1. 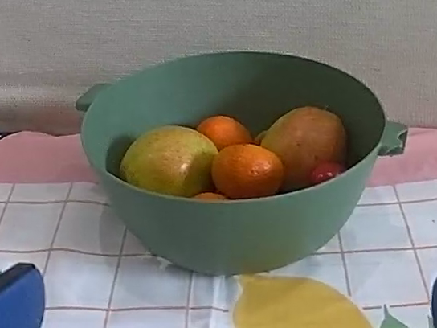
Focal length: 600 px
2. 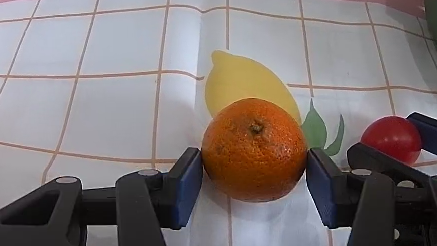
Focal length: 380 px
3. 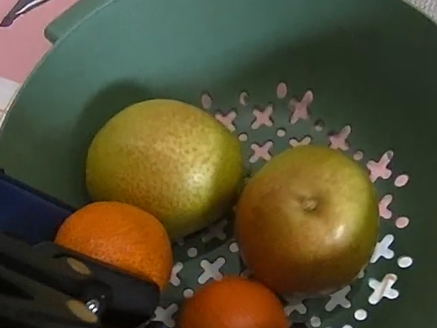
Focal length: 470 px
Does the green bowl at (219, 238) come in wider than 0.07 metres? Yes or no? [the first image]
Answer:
yes
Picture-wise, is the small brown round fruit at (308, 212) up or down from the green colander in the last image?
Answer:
down
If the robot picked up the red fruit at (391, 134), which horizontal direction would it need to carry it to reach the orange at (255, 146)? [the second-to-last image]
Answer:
left
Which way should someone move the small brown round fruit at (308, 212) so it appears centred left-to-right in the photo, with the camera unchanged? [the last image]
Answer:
left
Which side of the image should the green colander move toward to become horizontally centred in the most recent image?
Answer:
left
